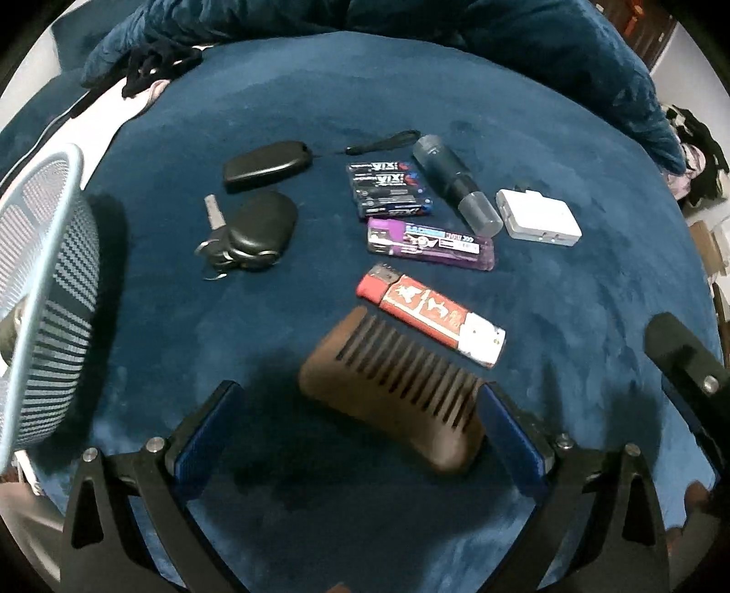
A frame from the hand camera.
Q1. From where this photo was taken, how far away is the white box located at (539, 217) in cm?
A1. About 16.6 cm.

Q2. Which one is more in the foreground, the red lighter located at (429, 315) or the black case located at (267, 164)?
A2. The red lighter.

Q3. What is the depth value of the brown wooden comb located at (393, 388) in cm?
A3. About 12.7 cm.

